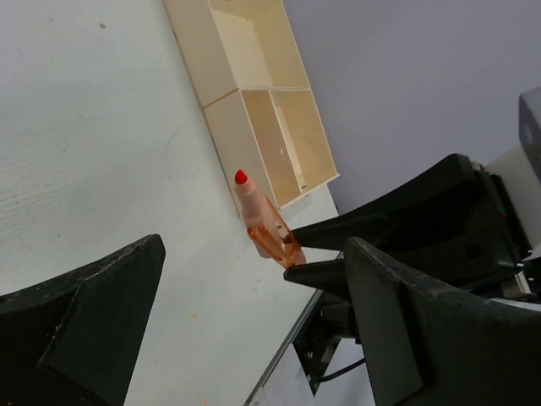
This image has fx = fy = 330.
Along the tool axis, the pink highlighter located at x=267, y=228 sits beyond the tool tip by 21 mm.
